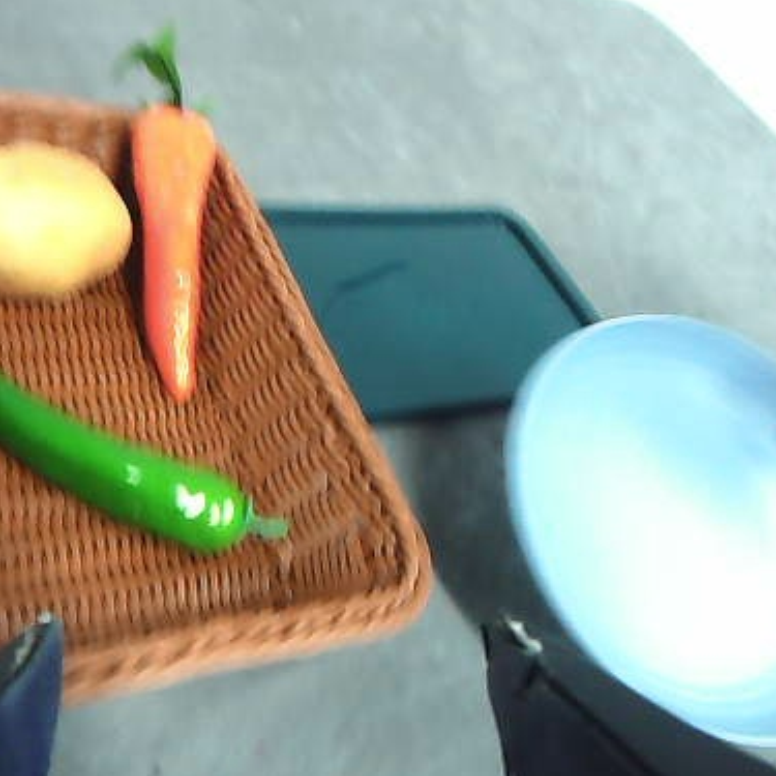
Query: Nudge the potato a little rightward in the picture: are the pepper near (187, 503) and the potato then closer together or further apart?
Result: closer together
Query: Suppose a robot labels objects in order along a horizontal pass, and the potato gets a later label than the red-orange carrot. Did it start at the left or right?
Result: right
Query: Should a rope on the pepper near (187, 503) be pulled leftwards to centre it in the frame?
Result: no
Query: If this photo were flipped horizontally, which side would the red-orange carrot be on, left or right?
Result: right
